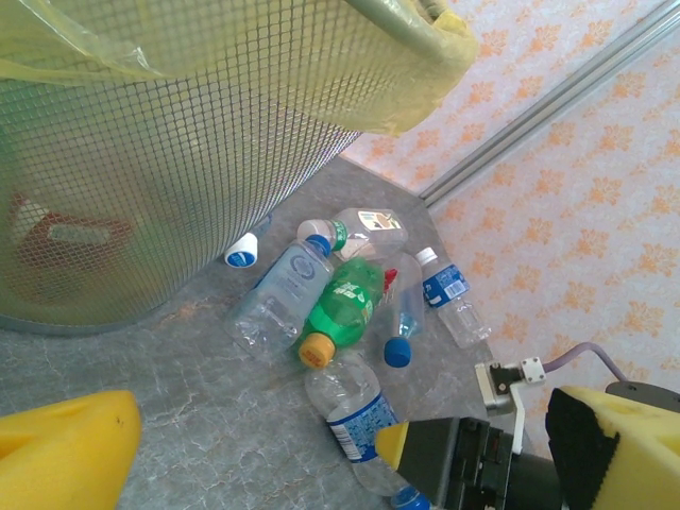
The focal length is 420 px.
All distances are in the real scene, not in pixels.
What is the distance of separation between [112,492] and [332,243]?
16.43 inches

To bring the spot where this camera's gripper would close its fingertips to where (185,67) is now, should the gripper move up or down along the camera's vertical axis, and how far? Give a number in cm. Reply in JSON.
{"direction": "up", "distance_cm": 9.3}

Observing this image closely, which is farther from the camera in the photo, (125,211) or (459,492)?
(459,492)

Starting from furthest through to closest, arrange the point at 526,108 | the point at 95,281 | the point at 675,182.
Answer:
the point at 526,108 → the point at 675,182 → the point at 95,281

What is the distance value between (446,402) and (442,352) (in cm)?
8.1

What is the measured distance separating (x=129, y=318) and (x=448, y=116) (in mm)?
675

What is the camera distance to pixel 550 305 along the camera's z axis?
2.410ft

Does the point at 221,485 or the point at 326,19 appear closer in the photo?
the point at 326,19

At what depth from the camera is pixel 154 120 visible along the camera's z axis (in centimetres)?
14.6

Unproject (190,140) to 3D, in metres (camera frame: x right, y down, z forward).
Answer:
(-0.054, -0.043, 0.157)

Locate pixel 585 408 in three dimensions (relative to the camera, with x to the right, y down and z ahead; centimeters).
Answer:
(4.7, 2.9, 7.8)

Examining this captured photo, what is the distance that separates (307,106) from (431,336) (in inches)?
20.22

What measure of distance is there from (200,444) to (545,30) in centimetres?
76.2

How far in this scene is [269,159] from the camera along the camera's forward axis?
18.2 centimetres

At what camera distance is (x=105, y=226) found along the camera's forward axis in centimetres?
19.3

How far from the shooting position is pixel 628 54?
71.2cm

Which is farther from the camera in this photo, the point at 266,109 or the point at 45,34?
the point at 266,109

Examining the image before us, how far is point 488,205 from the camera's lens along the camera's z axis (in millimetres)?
863

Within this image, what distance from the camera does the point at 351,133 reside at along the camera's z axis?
19.2 centimetres

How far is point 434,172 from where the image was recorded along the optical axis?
903mm

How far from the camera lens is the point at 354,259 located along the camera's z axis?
0.50 meters

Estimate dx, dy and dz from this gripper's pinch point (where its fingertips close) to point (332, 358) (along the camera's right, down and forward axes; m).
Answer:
(-0.004, 0.061, 0.295)

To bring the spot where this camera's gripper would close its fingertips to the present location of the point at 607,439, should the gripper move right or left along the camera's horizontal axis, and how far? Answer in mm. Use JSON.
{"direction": "right", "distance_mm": 46}

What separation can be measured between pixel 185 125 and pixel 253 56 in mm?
39

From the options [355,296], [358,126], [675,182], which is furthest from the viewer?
[675,182]

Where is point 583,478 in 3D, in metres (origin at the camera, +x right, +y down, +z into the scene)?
(0.048, 0.043, 0.080)

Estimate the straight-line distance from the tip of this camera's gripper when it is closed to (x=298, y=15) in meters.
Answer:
0.11
